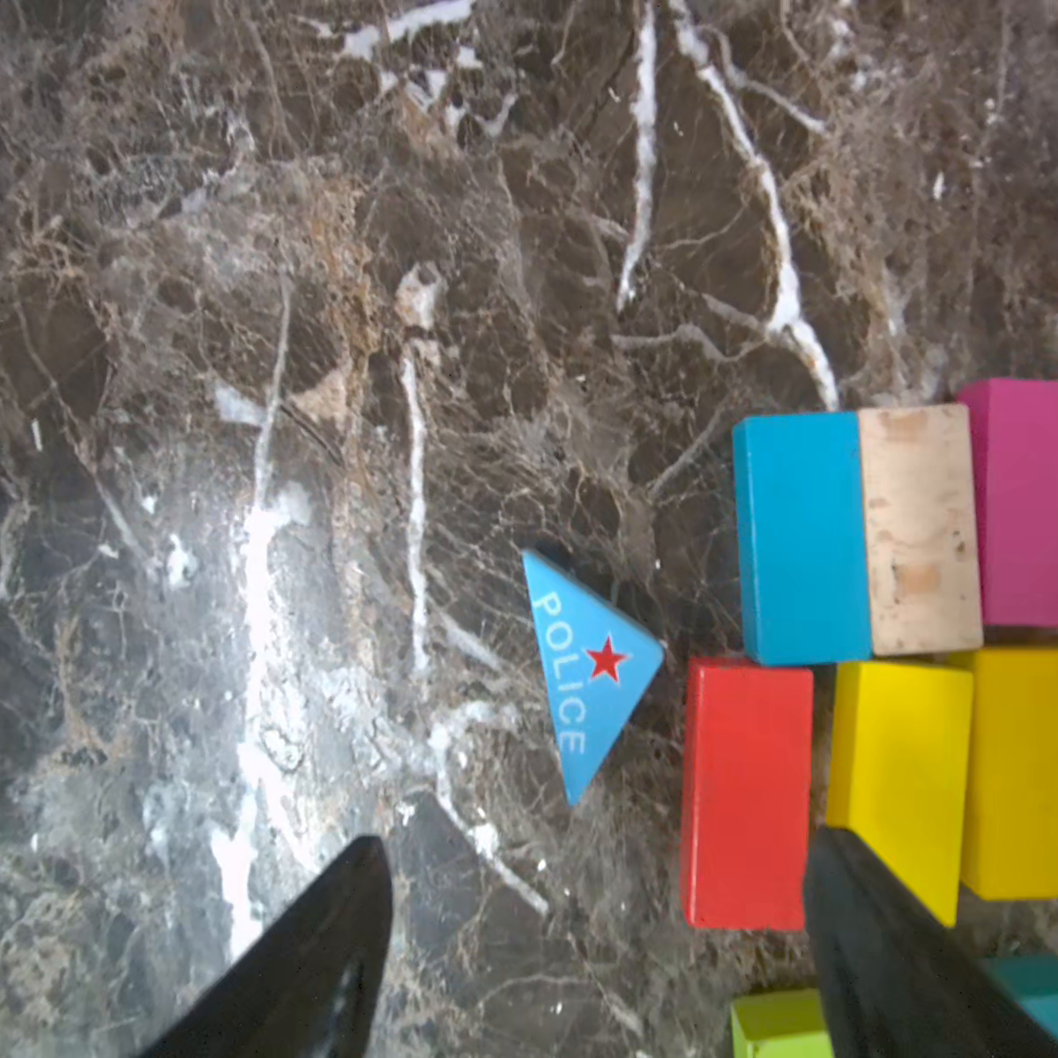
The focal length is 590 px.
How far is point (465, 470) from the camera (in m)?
0.162
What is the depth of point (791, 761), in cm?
15.0
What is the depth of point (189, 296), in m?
0.160
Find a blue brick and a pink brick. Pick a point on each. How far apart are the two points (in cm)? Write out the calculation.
Blue brick: at (795, 453), depth ≈ 15.2 cm
Pink brick: at (1031, 420), depth ≈ 15.5 cm
Offset across the image ≈ 6.3 cm
Depth offset = 15.5 - 15.2 = 0.3 cm
Distance = √(offset across the image² + depth offset²) = √(6.3² + 0.3²) = 6.3 cm
